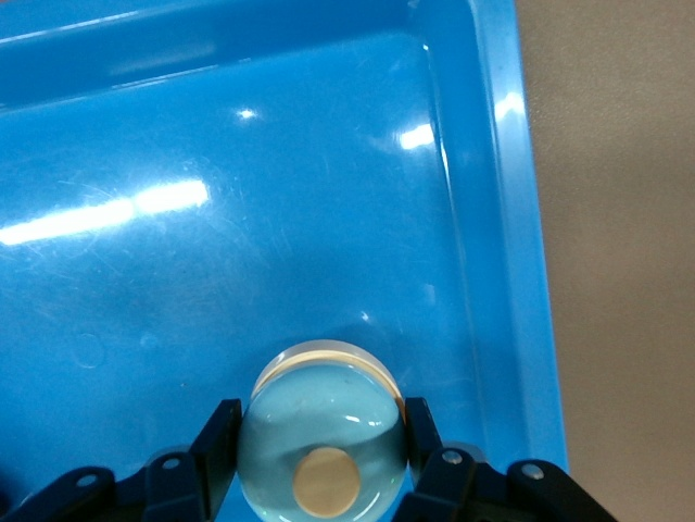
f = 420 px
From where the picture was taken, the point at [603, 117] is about 17.0 centimeters away.
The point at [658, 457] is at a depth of 19.0 centimeters.
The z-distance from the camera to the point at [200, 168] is 17.6 centimeters.
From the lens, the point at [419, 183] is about 17.3 centimeters away.
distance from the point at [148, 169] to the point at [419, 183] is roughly 11.4 centimeters
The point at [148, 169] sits 17.7 centimeters from the camera.
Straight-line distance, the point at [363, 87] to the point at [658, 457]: 21.0 centimeters.
